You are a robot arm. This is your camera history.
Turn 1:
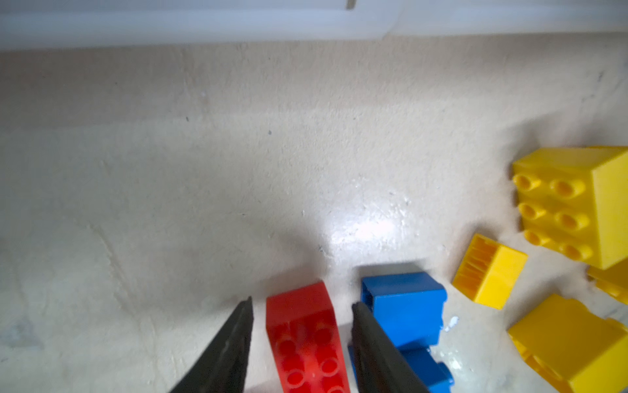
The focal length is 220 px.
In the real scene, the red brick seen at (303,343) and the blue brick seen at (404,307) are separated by 0.053 m, point to point.
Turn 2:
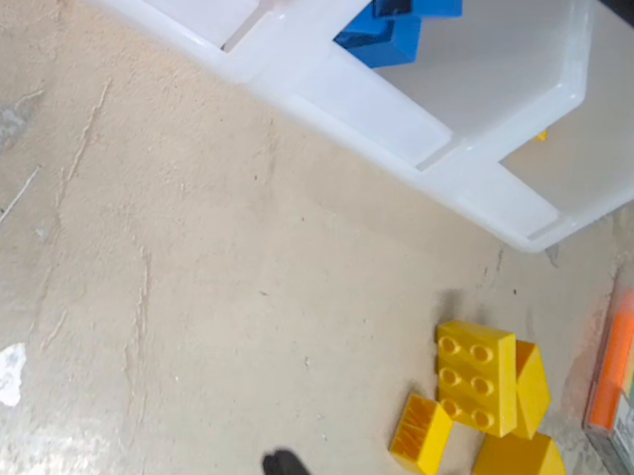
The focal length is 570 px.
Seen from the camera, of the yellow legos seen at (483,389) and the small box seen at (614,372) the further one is the small box.
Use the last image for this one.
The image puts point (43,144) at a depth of 0.162 m.
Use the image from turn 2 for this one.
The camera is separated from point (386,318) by 0.326 m.
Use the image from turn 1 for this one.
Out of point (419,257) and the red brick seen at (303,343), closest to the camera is the red brick seen at (303,343).
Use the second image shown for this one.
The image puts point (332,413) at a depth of 0.295 m.
